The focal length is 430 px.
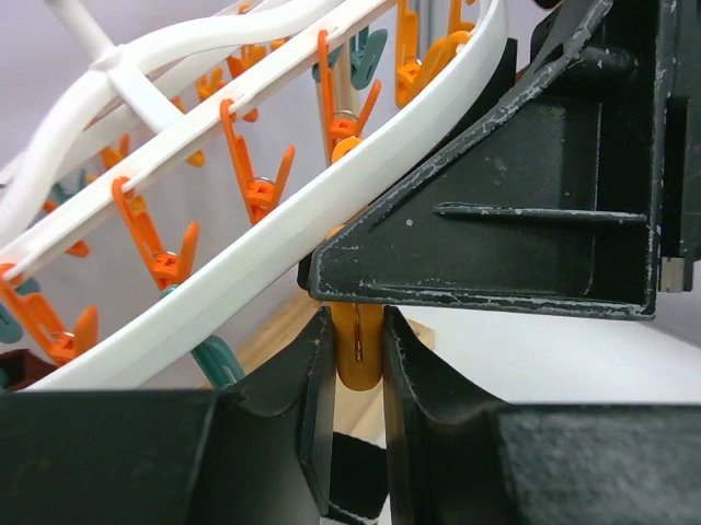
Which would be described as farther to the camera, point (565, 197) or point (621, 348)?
point (621, 348)

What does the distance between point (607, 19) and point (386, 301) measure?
9.7 centimetres

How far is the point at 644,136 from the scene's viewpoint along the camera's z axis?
11.1 centimetres

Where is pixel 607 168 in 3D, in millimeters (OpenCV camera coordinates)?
(70, -26, 119)

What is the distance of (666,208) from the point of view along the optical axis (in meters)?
0.111

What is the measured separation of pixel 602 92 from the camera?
11.7cm

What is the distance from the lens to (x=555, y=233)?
0.115 metres

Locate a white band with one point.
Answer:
(263, 253)

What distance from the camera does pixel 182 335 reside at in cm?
10.9

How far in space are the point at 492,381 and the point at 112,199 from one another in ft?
1.856

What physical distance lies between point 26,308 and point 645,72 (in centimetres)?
23.8

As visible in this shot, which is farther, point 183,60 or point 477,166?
point 183,60

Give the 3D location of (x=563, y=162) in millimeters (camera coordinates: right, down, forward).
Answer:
(58, -28, 119)

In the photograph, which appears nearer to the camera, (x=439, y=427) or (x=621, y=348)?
(x=439, y=427)

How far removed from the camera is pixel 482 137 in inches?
4.49

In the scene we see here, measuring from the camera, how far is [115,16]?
0.407 metres

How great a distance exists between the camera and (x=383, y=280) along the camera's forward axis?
0.361 feet

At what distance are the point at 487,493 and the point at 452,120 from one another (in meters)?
0.123
